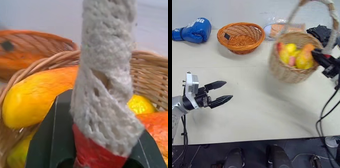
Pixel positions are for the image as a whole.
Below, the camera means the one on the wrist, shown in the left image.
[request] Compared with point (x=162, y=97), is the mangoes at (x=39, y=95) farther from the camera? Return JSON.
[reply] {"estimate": false}
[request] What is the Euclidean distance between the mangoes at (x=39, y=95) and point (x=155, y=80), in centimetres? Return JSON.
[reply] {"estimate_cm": 12.7}
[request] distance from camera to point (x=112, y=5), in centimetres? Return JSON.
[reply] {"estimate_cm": 5.4}
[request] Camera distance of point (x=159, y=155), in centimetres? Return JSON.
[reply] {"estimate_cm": 6.5}
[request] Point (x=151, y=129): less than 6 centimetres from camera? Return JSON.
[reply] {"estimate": false}
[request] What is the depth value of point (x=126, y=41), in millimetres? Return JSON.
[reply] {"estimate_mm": 56}
